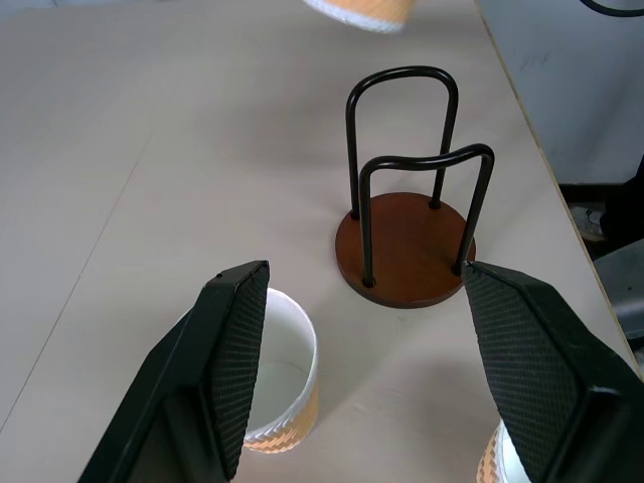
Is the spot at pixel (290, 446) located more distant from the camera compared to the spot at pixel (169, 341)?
yes

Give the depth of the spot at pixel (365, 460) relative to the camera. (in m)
The estimated depth of the spot at pixel (365, 460) from the camera is 0.227 m.

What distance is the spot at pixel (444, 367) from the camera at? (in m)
The image puts the spot at pixel (444, 367) at a depth of 0.254 m.

